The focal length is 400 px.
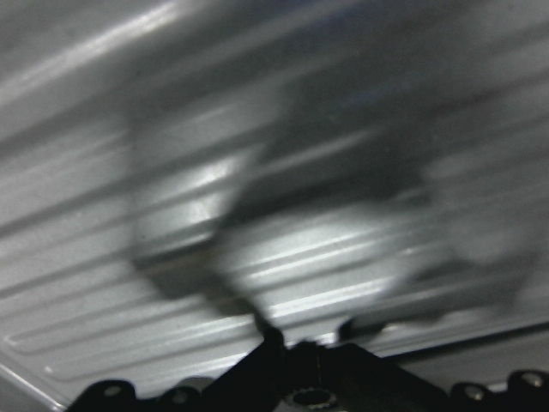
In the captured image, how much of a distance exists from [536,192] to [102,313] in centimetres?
13.4

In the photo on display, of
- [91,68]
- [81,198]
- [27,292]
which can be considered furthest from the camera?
[27,292]

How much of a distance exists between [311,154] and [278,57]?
24 mm

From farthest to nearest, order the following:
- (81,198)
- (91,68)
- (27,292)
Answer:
(27,292), (81,198), (91,68)

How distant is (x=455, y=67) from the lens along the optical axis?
82mm

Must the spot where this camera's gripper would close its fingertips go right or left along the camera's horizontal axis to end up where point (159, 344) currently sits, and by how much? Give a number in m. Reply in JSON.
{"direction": "left", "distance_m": 0.054}

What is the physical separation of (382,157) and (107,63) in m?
0.064

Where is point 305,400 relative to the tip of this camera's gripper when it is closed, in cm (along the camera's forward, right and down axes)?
(-3.6, -0.3, 0.3)

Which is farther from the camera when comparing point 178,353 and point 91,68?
point 178,353

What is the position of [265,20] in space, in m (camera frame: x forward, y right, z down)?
(0.078, -0.002, -0.036)

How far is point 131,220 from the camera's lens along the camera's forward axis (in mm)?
109

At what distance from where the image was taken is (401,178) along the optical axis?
99 millimetres

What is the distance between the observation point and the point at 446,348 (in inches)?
5.58

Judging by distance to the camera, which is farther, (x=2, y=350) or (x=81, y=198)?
(x=2, y=350)

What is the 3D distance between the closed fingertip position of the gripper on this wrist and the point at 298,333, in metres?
0.027

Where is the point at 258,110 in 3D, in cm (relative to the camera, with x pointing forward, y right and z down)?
(8.9, -0.4, -2.1)

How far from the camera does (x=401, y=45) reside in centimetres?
8.0

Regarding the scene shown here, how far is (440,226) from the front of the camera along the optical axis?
0.108 m

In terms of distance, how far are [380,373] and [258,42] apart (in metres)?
0.092

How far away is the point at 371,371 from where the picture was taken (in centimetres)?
11.3

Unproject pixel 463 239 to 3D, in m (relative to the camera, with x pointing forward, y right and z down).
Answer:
(0.111, 0.052, 0.009)

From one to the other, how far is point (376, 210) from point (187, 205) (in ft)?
0.163

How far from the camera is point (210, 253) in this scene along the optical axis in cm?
11.6

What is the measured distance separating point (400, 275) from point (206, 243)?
0.192ft

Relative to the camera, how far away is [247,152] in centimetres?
9.5
